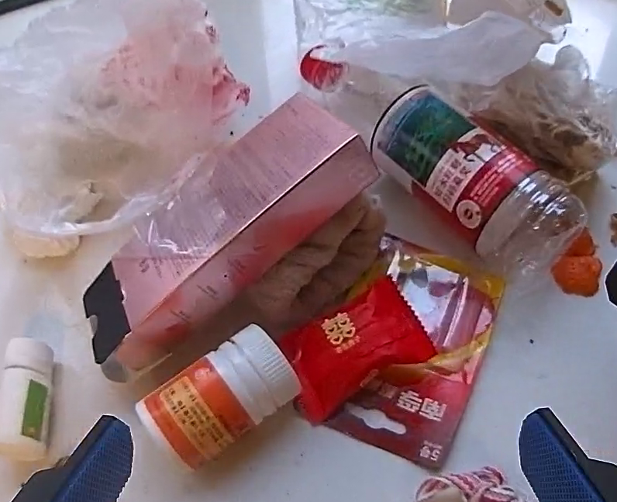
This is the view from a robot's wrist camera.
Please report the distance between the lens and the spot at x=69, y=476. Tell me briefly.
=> 7.9 centimeters, roughly.
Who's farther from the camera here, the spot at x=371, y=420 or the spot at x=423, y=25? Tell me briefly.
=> The spot at x=423, y=25 is deeper.
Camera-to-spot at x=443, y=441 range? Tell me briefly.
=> I'd say 21.1 centimeters.
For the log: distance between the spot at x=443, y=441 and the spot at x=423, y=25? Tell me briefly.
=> It's about 27.1 centimeters.
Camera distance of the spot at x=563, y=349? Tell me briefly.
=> 23.5 centimeters or so.
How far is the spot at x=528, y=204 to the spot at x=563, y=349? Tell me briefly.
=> approx 8.6 centimeters
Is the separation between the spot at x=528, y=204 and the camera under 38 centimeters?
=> yes
